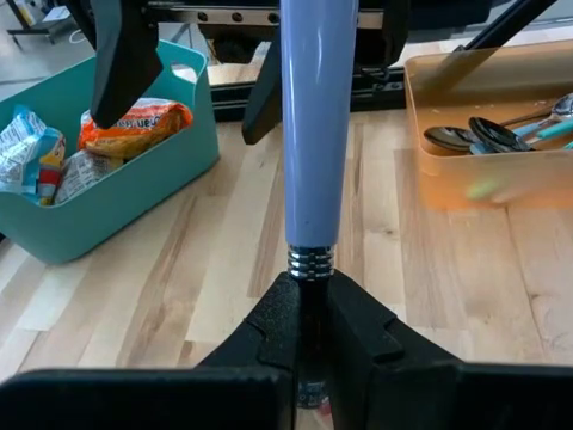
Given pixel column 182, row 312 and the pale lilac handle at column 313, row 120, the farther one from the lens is pixel column 182, row 312.
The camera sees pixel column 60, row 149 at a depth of 15.2in.
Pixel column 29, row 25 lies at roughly 147.7in from the camera.
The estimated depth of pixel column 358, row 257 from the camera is 13.6in.
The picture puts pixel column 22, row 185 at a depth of 13.9in.
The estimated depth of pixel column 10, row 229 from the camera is 13.4in.
